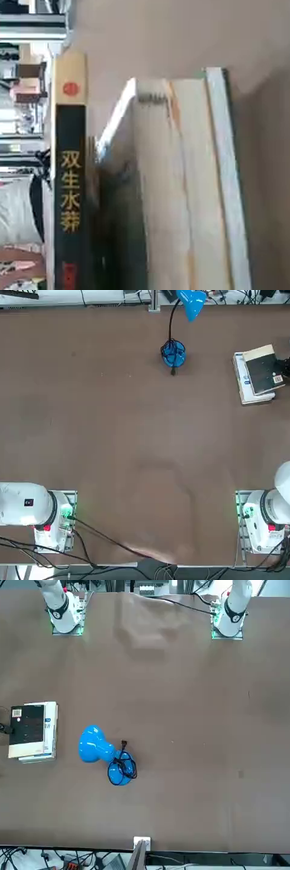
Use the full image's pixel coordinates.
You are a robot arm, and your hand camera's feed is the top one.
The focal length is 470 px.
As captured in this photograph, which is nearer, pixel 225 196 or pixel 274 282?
pixel 274 282

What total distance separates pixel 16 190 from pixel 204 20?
2.053 meters

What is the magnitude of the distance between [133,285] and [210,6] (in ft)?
0.470

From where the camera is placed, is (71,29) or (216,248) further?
(71,29)

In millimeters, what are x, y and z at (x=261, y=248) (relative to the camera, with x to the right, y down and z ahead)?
(47, 43, 196)

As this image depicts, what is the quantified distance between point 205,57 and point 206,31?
0.044 feet

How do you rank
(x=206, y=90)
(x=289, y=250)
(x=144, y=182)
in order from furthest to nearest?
(x=206, y=90), (x=144, y=182), (x=289, y=250)

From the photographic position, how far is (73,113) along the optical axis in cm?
14.1

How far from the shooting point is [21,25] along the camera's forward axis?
0.857 m

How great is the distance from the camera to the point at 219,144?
0.707 ft

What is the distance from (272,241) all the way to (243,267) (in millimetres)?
22

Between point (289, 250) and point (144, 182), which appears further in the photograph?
point (144, 182)

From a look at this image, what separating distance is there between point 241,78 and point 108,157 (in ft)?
0.275

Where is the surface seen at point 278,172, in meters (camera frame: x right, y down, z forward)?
(0.050, 0.011, 0.184)

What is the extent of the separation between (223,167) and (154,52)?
0.156m

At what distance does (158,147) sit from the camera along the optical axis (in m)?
0.207

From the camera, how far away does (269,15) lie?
7.53 inches

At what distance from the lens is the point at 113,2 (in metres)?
0.480

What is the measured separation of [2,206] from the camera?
7.010 ft

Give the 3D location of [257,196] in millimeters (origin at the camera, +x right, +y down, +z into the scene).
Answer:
(46, 22, 199)

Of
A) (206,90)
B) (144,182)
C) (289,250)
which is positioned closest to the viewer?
(289,250)

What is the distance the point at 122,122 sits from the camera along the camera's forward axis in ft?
0.747

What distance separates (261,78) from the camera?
0.197 metres
